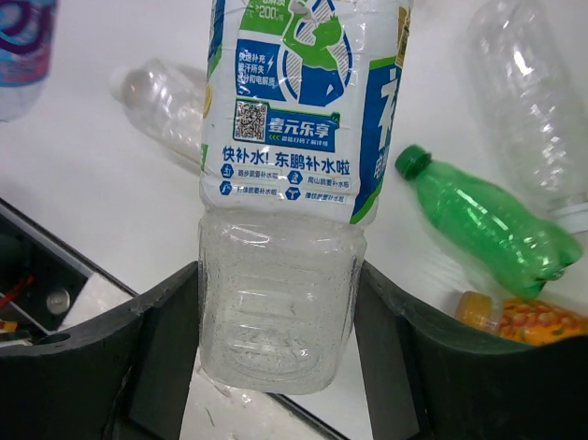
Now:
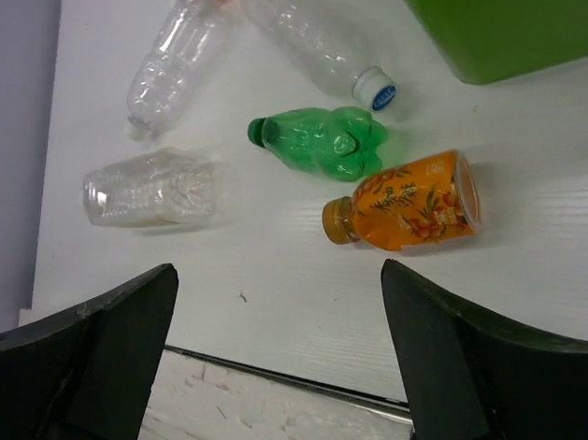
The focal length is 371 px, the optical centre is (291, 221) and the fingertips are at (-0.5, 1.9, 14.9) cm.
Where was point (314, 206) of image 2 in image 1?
[439, 278]
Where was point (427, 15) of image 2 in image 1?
out of view
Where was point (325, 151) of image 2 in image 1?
[524, 261]
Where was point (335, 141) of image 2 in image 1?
[545, 262]
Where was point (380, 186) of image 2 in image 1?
[560, 329]
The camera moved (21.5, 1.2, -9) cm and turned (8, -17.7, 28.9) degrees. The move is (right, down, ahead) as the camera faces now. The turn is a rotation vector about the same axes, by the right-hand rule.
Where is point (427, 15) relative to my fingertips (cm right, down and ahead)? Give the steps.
Match in image 1: out of view, so can't triangulate
Depth ≈ 21.1 cm
Right of the camera ≈ 7.9 cm
Down from the camera ≈ -11.9 cm
Offset = (right, down, depth) − fingertips = (7.9, -11.9, 21.1) − (-0.5, 1.9, 14.9) = (8.4, -13.8, 6.2) cm
Between the fingers? no
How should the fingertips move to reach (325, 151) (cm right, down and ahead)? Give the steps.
Match in image 1: (524, 261)
Lens distortion: small
Without the rotation = (524, 261) rotated by (-8, 17.7, -28.9) degrees = (727, 142)
Disparity in x = 727 − 325 = 402 px
Pixels from centre = 727 − 291 = 436 px
Depth = (focal length × move right − pixels from centre × move ahead) ÷ disparity = (371 × 21.5 − 436 × (-9)) ÷ 402 = (7976.5 − (-3924)) ÷ 402 = 11900.5 ÷ 402 = 29.6 cm
Right of the camera = (x − centre x) × depth ÷ focal length = (325 − 291) × 29.6 ÷ 371 = 2.7 cm
Down from the camera = (y − centre y) × depth ÷ focal length = (151 − 221) × 29.6 ÷ 371 = -5.6 cm
Offset = (right, down, depth) − fingertips = (2.7, -5.6, 29.6) − (-0.5, 1.9, 14.9) = (3.2, -7.5, 14.7) cm
Between the fingers? no
